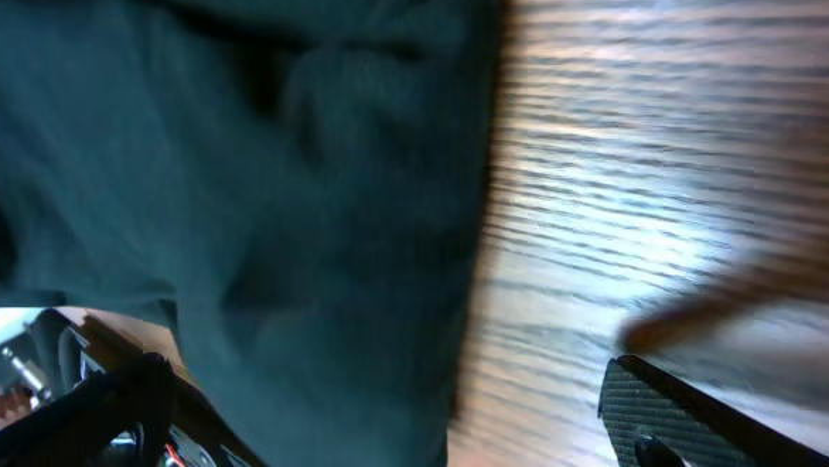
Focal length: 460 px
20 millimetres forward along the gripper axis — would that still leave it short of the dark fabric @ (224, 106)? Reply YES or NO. YES.
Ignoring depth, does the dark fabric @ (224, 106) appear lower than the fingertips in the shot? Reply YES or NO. NO.
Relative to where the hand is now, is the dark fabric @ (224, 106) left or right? Left.
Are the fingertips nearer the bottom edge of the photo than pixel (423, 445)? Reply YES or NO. NO.
